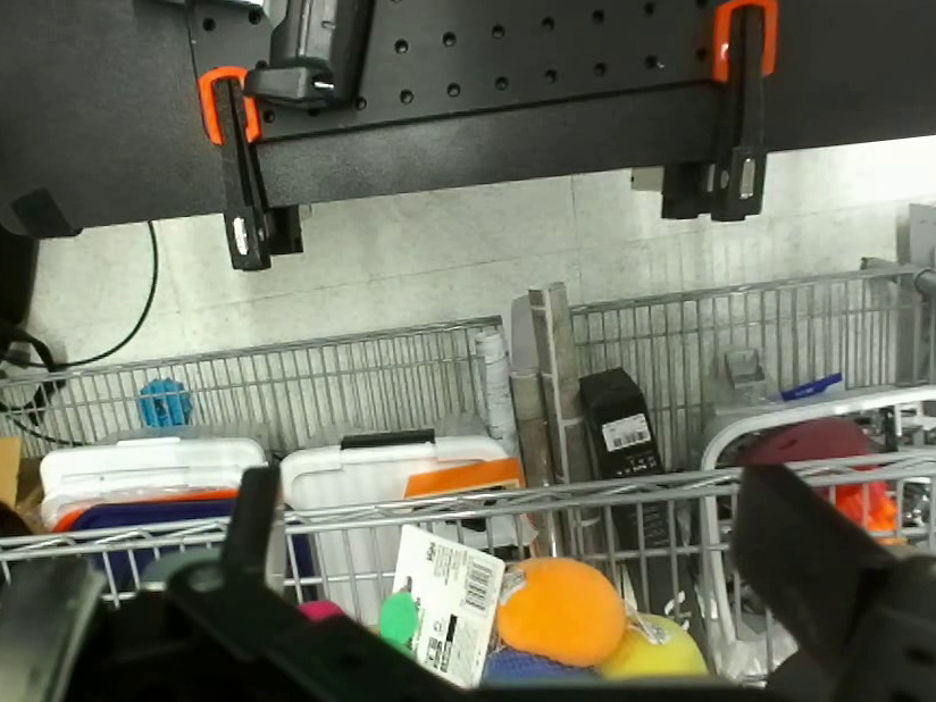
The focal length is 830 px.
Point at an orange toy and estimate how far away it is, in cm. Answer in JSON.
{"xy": [560, 611], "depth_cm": 52.9}
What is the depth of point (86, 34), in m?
0.462
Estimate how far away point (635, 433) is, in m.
1.038
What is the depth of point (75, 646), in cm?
9.9
